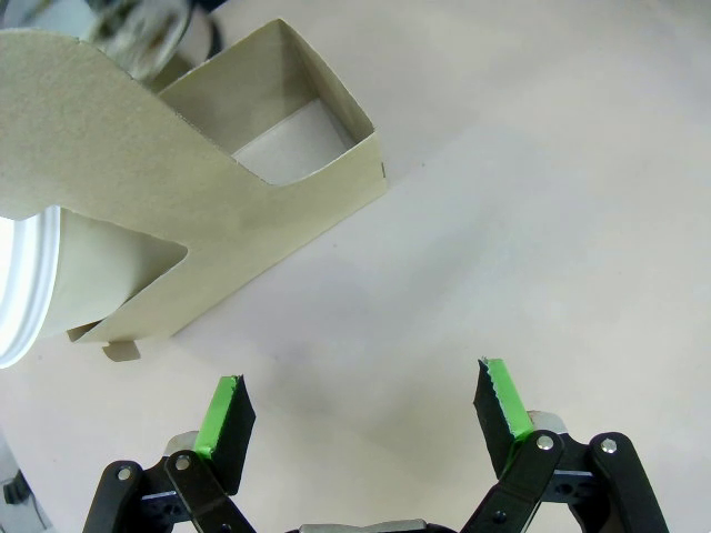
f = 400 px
camera-to-point at (401, 229) distance	10 inches
the point at (626, 224) distance from lens	9 inches
measured depth of the point at (477, 181)	10 inches
the point at (366, 459) z distance from camera	9 inches
depth of the point at (253, 40)	7 inches
measured depth of the point at (470, 331)	9 inches
